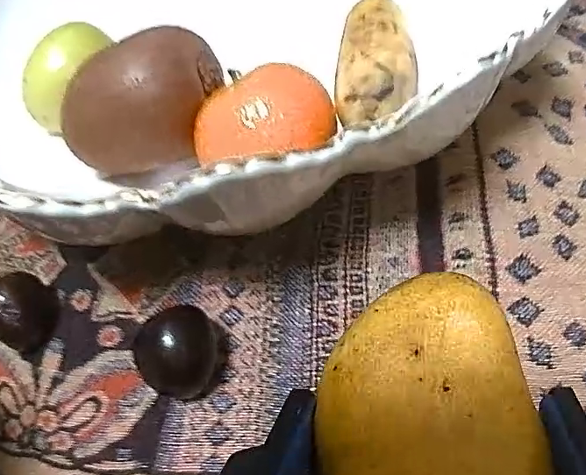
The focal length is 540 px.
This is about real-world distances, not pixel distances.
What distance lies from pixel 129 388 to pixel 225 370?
0.115ft

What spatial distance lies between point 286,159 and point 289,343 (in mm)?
68

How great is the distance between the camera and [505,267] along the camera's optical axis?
0.540ft

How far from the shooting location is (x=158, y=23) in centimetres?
28.0

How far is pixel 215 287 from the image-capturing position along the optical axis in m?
0.185

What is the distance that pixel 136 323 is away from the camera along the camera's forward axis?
7.25 inches

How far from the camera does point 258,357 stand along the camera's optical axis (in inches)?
6.59

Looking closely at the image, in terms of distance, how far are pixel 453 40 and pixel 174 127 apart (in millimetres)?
119

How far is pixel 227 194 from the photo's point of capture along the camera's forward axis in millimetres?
125

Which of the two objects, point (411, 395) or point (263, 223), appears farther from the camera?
point (263, 223)

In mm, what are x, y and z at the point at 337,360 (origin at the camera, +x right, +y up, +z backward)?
(9, -27, -117)

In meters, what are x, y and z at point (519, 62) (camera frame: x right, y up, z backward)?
(0.071, 0.058, -0.158)

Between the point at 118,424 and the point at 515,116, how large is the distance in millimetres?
187

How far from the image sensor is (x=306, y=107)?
164 millimetres

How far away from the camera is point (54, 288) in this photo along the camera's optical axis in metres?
0.200

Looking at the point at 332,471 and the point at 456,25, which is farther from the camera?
the point at 456,25

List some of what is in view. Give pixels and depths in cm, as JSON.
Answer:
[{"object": "mango", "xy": [436, 434], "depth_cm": 9.4}]

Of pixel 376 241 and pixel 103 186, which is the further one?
pixel 103 186
